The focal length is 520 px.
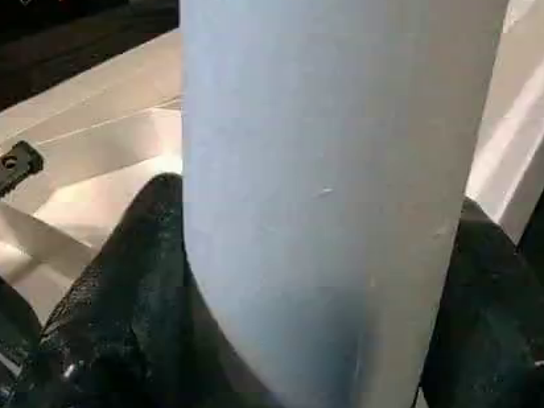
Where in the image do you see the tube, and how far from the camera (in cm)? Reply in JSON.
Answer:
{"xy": [340, 106], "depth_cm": 5.5}

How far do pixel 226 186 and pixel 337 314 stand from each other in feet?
0.073

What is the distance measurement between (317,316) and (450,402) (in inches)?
1.10

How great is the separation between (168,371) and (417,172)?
42mm

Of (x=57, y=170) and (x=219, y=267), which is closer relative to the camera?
(x=219, y=267)

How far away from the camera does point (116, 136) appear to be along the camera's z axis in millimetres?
354

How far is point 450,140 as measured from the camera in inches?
2.43

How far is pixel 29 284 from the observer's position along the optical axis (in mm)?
292

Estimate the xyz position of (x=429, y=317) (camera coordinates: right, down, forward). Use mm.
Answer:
(23, 17, 78)

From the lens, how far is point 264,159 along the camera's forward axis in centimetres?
6.0

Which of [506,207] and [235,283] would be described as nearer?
[235,283]

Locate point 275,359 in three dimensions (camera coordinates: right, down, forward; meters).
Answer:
(0.000, 0.021, 0.073)

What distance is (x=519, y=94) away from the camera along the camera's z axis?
0.330 meters

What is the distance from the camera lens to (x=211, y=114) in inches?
2.43

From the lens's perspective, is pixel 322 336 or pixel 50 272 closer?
pixel 322 336

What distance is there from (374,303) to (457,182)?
1.9 cm

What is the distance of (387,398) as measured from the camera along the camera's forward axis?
0.081 meters

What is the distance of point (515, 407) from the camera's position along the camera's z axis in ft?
0.222
